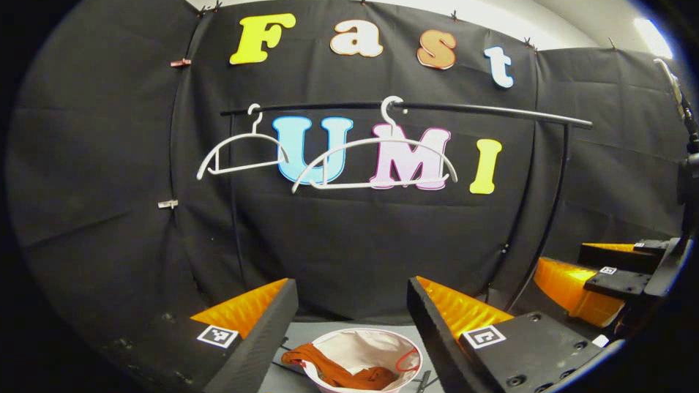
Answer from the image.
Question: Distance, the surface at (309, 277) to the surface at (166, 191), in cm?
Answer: 82.8 centimetres

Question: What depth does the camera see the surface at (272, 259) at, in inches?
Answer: 41.2 inches

